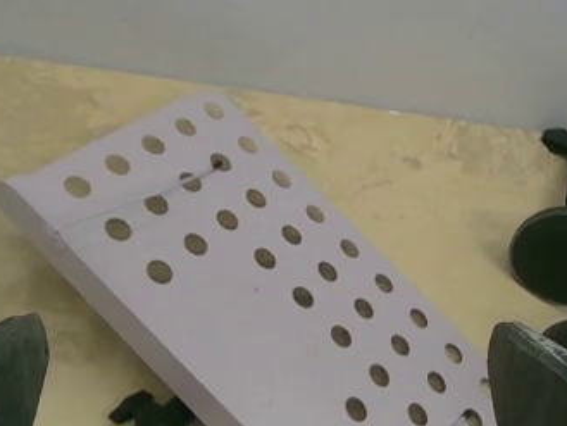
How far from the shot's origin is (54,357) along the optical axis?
540 millimetres

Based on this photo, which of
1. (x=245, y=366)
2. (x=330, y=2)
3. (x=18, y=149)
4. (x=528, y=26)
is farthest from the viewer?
(x=528, y=26)

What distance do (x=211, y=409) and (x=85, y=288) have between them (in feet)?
0.371

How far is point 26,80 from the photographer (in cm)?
67.0

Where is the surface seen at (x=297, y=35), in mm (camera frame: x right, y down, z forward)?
(14, -171, 714)

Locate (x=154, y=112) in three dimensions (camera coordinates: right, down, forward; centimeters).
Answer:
(-10.9, -8.5, 63.2)

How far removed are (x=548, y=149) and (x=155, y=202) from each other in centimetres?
51.8

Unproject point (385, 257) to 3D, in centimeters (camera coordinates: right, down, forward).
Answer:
(9.3, 4.1, 67.8)

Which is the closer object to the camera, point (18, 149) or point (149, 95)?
point (18, 149)

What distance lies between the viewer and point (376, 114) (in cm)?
80.4

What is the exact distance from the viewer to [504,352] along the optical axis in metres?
0.136

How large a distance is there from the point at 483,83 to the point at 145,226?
0.438 metres

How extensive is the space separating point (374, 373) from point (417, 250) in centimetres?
16.3

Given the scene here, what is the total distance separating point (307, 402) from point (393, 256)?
8.39 inches

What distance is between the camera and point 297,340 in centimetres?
56.5

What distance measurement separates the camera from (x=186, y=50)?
710 mm

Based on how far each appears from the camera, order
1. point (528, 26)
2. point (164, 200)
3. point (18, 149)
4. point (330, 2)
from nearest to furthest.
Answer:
point (164, 200), point (18, 149), point (330, 2), point (528, 26)

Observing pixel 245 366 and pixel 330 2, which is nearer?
pixel 245 366

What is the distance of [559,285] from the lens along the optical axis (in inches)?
28.27

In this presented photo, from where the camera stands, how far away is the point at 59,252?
0.491 m

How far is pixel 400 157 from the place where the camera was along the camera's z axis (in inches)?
30.72

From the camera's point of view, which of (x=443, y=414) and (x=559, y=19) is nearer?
(x=443, y=414)

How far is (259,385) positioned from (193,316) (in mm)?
67
